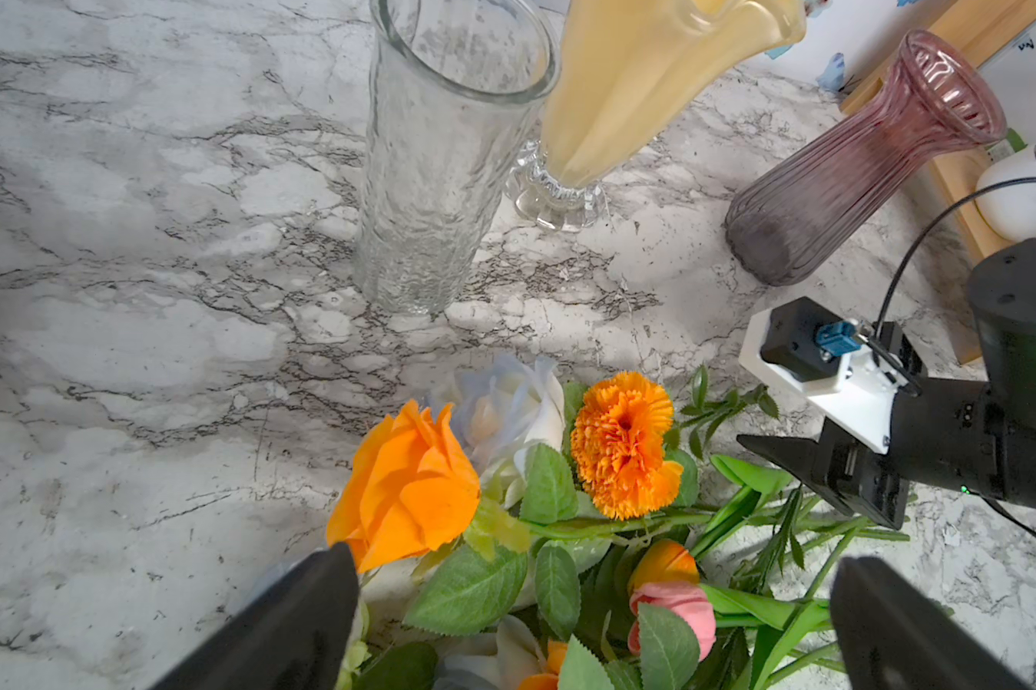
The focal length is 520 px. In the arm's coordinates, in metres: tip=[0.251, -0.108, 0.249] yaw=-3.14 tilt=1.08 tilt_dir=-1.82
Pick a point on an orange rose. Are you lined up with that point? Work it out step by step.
Orange rose: at (406, 486)
Spot straight below the gripper: (443, 605)
Gap right in the picture: about -0.023 m
Gap up in the picture: about 0.037 m
Picture right, in the arm's axes = (cos(yaw), sin(yaw)) = (cos(-3.14), sin(-3.14)) = (-1.000, -0.002)
Picture up, in the arm's axes = (-sin(yaw), cos(yaw)) = (0.002, -1.000)
Move = gap right * picture right + gap up * picture up = -0.023 * (-1.000, -0.002) + 0.037 * (0.002, -1.000) = (0.023, -0.037) m
Goal = tip + move = (0.251, -0.108) + (0.023, -0.037) = (0.274, -0.145) m
Distance to move = sqrt(0.023^2 + (-0.037)^2) = 0.044 m
Lined up (within 0.02 m)? 0.044 >= 0.02, so no
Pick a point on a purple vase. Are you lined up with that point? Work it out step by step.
Purple vase: at (862, 159)
Spot straight below the gripper: (443, 605)
Gap right in the picture: about 0.258 m
Gap up in the picture: about 0.275 m
Picture right, in the arm's axes = (cos(yaw), sin(yaw)) = (cos(-3.14), sin(-3.14)) = (-1.000, -0.002)
Picture up, in the arm's axes = (-sin(yaw), cos(yaw)) = (0.002, -1.000)
Move = gap right * picture right + gap up * picture up = 0.258 * (-1.000, -0.002) + 0.275 * (0.002, -1.000) = (-0.257, -0.276) m
Goal = tip + move = (0.251, -0.108) + (-0.257, -0.276) = (-0.006, -0.384) m
Distance to move = sqrt((-0.257)^2 + (-0.276)^2) = 0.377 m
Lined up (within 0.02 m)? 0.377 >= 0.02, so no
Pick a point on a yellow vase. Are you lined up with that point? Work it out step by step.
Yellow vase: at (655, 24)
Spot straight below the gripper: (443, 605)
Gap right in the picture: about 0.045 m
Gap up in the picture: about 0.225 m
Picture right, in the arm's axes = (cos(yaw), sin(yaw)) = (cos(-3.14), sin(-3.14)) = (-1.000, -0.002)
Picture up, in the arm's axes = (-sin(yaw), cos(yaw)) = (0.002, -1.000)
Move = gap right * picture right + gap up * picture up = 0.045 * (-1.000, -0.002) + 0.225 * (0.002, -1.000) = (-0.045, -0.225) m
Goal = tip + move = (0.251, -0.108) + (-0.045, -0.225) = (0.206, -0.333) m
Distance to move = sqrt((-0.045)^2 + (-0.225)^2) = 0.229 m
Lined up (within 0.02 m)? 0.229 >= 0.02, so no
